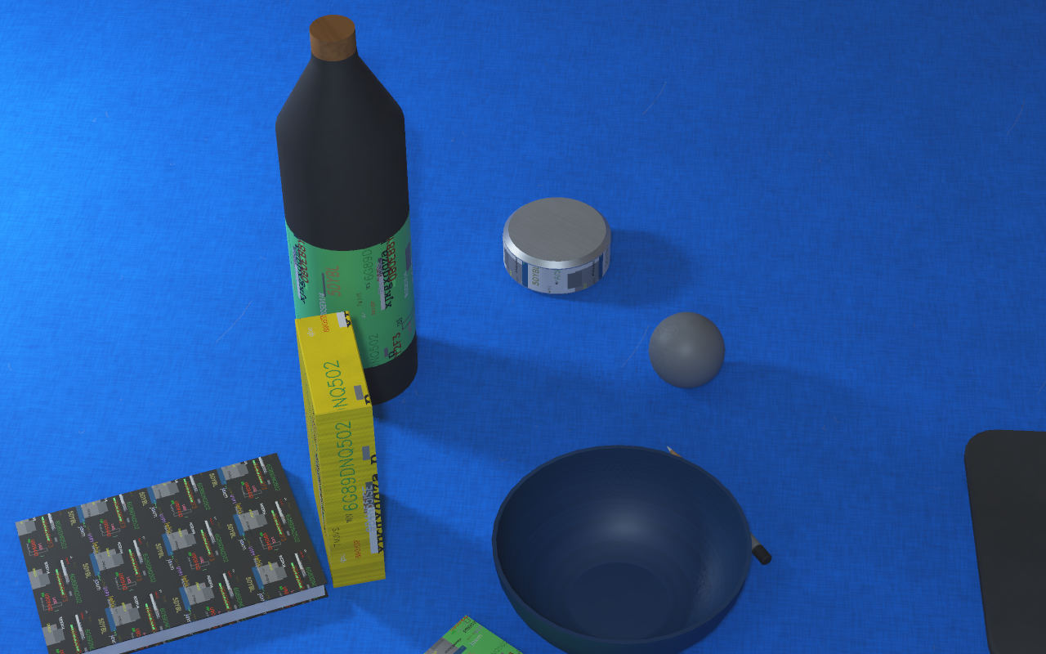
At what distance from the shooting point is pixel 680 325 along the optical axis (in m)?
1.524

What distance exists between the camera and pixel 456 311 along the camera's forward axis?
63.69 inches

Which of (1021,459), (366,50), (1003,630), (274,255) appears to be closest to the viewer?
(1003,630)

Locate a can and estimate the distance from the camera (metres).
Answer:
[556,245], 1.620 metres

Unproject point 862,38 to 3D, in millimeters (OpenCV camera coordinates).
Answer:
(306, -260, 1875)

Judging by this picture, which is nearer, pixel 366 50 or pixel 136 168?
pixel 136 168

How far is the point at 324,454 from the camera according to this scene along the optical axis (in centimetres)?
132.6

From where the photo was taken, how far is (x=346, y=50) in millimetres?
1358

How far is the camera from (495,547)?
1357mm

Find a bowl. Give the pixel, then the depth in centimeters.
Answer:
(621,551), 143.4 centimeters

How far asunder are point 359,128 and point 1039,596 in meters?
0.553

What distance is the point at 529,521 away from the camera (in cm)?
141.3

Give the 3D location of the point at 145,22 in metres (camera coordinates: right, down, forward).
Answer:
(-0.345, -0.278, 1.898)

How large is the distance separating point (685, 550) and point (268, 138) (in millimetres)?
575

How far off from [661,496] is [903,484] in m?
0.185

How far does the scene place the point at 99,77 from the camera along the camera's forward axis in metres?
1.839

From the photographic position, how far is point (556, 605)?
55.11 inches

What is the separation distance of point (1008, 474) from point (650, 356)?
27.1cm

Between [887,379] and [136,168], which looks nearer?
[887,379]
